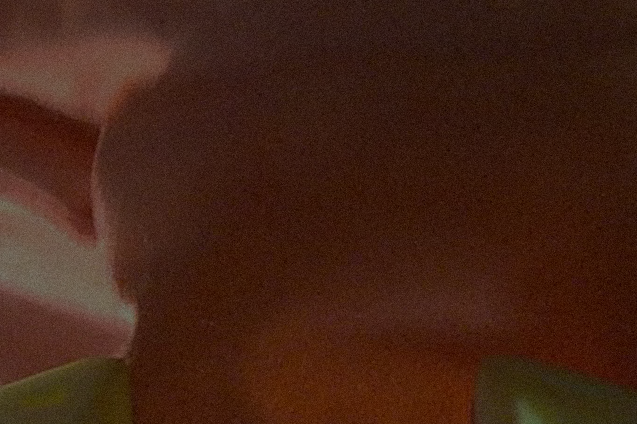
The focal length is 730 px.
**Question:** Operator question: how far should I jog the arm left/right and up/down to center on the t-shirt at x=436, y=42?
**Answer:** Slide 1.7 centimetres right and 4.1 centimetres up.

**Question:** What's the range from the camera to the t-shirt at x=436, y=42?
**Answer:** Looks like 9.1 centimetres.

